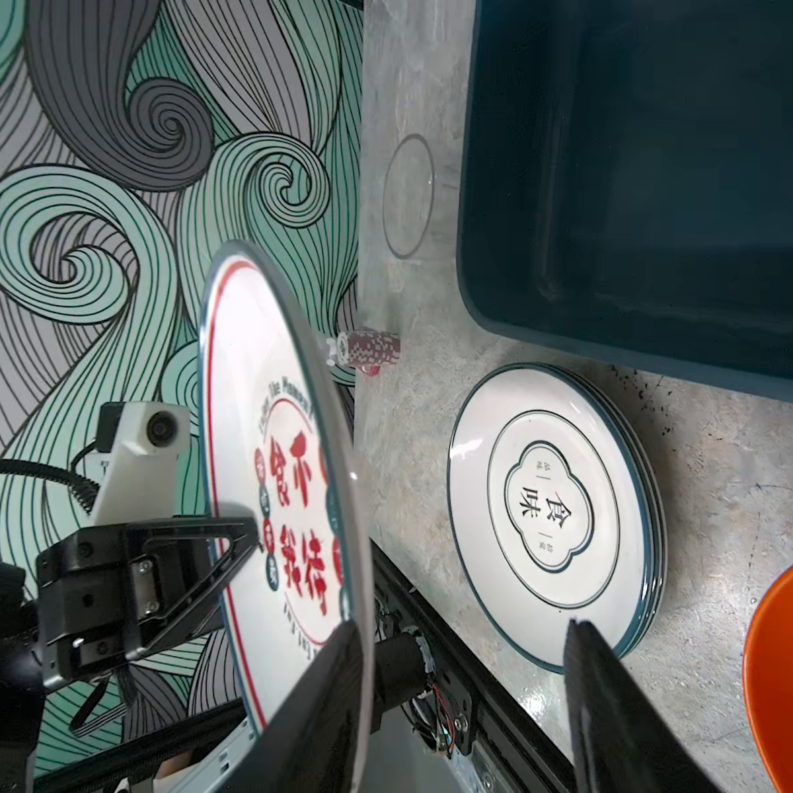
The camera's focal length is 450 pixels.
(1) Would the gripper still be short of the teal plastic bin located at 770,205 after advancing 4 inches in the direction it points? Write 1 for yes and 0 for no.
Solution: 1
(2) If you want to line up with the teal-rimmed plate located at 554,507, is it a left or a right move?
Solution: Right
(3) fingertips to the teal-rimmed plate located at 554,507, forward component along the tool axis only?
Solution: 18.8 centimetres
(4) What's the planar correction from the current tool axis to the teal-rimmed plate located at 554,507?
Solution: Right: 7.0 centimetres and down: 12.6 centimetres
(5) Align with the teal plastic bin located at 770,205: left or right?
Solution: Right
